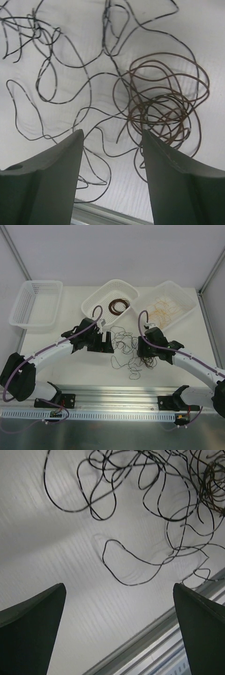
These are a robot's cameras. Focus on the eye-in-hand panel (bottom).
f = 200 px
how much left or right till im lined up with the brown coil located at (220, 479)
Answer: 0.147 m to the right
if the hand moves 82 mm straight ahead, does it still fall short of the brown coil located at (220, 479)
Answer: Yes
